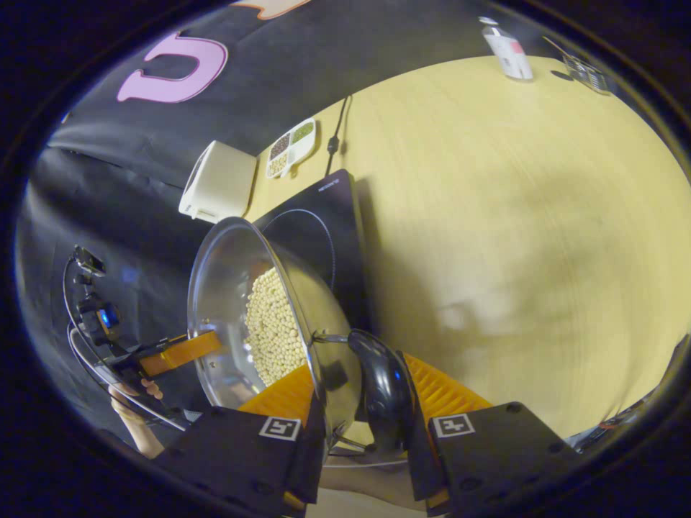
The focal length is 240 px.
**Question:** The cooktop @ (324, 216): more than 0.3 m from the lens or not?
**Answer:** No

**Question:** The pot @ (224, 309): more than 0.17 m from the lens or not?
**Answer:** Yes

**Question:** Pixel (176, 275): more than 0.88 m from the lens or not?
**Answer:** No

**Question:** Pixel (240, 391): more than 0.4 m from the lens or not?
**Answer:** No

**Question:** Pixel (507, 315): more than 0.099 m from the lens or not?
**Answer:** Yes

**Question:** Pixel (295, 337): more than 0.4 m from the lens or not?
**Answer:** No

